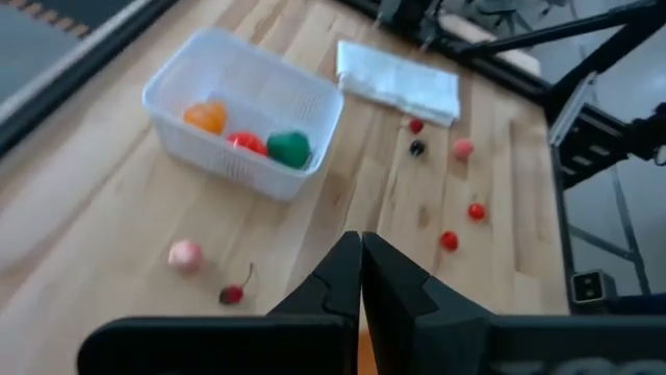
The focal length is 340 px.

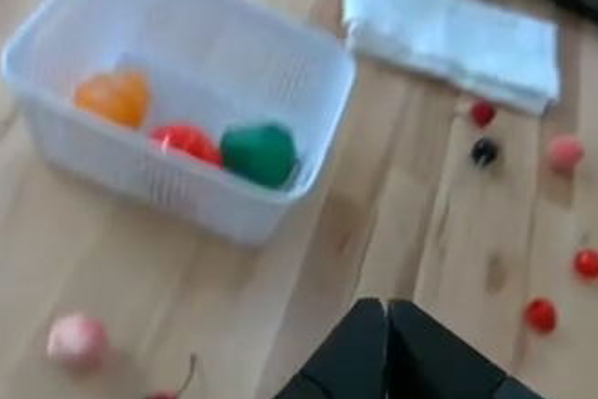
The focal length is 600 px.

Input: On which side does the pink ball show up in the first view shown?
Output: left
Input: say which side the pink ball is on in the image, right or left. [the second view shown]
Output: left
